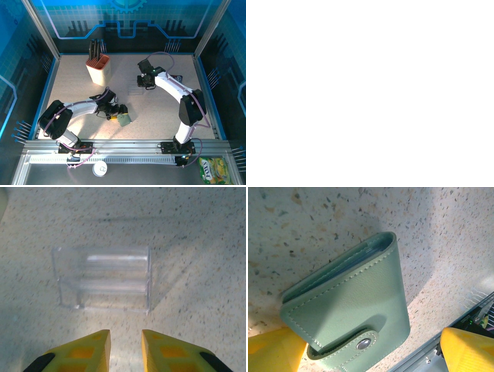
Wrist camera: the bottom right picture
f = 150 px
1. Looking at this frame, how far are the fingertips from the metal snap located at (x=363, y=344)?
The gap from the gripper tips to the metal snap located at (x=363, y=344) is around 1.2 centimeters.
